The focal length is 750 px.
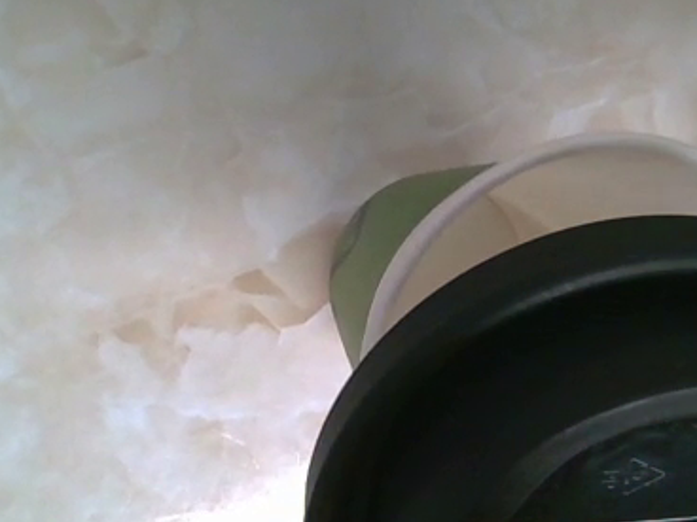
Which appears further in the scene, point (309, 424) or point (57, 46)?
point (309, 424)

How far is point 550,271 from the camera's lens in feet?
0.259

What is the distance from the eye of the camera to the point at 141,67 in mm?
211

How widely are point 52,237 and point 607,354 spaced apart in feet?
0.573

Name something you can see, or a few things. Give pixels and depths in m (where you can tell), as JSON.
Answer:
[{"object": "cup", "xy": [379, 248]}, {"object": "lid", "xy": [644, 447], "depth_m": 0.078}]

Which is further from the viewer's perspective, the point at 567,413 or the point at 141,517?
the point at 141,517

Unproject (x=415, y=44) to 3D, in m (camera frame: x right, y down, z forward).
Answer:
(0.020, -0.063, 0.225)

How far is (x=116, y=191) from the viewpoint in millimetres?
214

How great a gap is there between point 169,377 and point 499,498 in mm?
168

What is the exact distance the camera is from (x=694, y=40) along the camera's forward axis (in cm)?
24.2

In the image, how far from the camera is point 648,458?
7.8 centimetres

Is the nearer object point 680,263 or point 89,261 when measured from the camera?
point 680,263

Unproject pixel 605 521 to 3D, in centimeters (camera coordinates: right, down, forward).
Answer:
(3.0, 3.0, 8.2)

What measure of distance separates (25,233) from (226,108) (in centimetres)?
6.4

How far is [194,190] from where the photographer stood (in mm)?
219

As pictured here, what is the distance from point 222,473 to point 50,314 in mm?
69

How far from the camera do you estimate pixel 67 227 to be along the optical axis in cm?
21.3

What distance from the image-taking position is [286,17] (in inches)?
8.52
